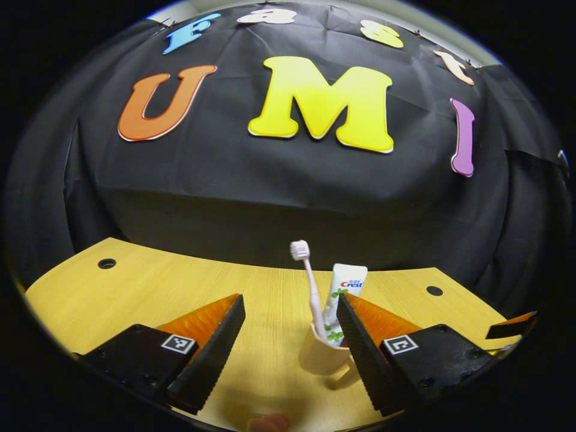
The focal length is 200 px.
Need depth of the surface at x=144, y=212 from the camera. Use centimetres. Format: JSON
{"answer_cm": 43.0}

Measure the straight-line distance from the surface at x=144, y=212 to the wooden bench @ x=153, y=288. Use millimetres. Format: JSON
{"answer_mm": 254}

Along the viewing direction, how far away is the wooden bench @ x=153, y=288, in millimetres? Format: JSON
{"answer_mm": 299}

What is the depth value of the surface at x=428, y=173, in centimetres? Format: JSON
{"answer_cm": 40.6}

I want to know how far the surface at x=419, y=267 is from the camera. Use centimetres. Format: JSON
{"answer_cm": 48.9}

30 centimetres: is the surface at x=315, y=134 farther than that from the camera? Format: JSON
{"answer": true}

